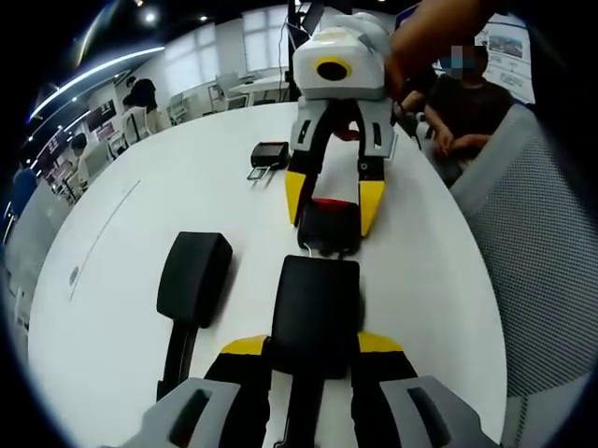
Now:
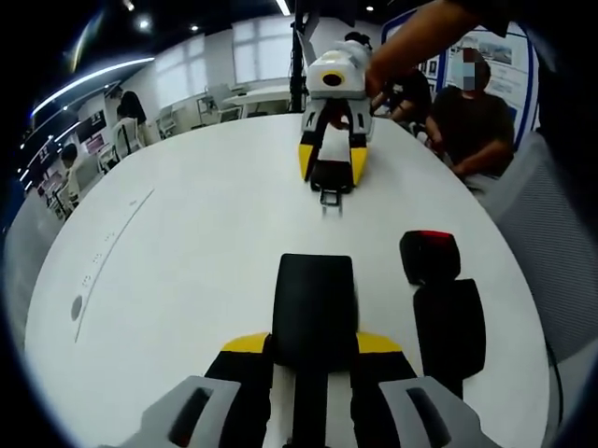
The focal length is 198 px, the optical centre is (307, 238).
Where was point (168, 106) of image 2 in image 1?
[179, 94]
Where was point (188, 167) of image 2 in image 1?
[171, 156]
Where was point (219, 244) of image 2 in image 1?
[168, 218]
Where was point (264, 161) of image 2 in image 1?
[229, 148]
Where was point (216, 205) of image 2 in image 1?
[177, 188]
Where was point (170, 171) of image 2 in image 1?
[158, 159]
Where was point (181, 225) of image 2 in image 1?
[151, 204]
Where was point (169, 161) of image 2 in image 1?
[160, 150]
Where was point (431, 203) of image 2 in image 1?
hidden
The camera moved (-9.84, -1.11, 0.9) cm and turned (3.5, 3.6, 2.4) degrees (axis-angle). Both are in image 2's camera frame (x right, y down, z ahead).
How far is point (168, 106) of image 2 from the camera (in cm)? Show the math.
In image 1: (179, 94)
Lens distortion: too large to triangulate
Depth ≈ 293.0 cm
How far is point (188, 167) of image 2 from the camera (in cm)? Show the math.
In image 1: (171, 156)
Lens distortion: too large to triangulate
Depth ≈ 31.9 cm
